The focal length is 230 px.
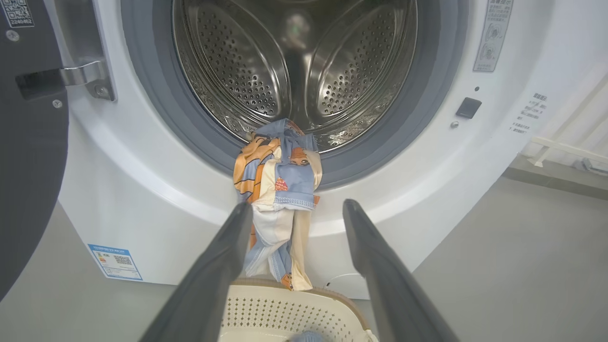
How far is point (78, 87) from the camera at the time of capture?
0.738 feet

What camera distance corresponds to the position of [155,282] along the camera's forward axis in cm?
44.1

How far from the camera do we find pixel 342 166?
1.079 feet

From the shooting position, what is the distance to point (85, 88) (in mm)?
229

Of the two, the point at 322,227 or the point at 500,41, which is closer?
the point at 500,41

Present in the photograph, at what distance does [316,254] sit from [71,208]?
1.208ft

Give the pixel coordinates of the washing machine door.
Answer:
(29,166)

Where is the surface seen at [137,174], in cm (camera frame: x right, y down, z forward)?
(-20.8, -1.0, 28.6)

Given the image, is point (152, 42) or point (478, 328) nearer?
point (152, 42)

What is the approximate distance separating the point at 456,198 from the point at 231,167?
11.99 inches

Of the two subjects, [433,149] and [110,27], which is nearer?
[110,27]

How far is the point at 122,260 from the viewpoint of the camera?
1.303 feet

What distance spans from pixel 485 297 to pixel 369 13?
3.072 ft

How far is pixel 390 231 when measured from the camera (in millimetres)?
357

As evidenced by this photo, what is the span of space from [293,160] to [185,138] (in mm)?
137

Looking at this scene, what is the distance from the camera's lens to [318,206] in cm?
34.7

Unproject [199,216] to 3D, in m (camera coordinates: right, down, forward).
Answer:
(-0.152, 0.049, 0.334)

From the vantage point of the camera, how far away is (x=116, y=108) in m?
0.25
